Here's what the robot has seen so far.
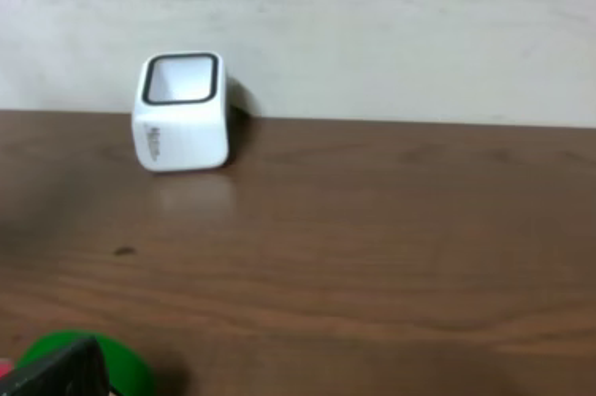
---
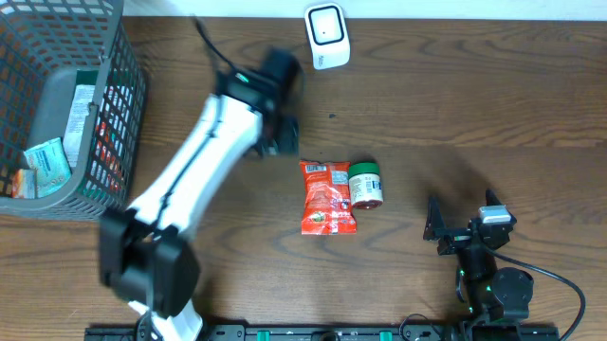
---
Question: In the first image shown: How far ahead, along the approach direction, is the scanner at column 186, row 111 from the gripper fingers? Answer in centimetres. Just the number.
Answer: 39.8

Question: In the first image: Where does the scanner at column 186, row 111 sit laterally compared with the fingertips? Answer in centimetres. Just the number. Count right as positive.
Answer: -16.4

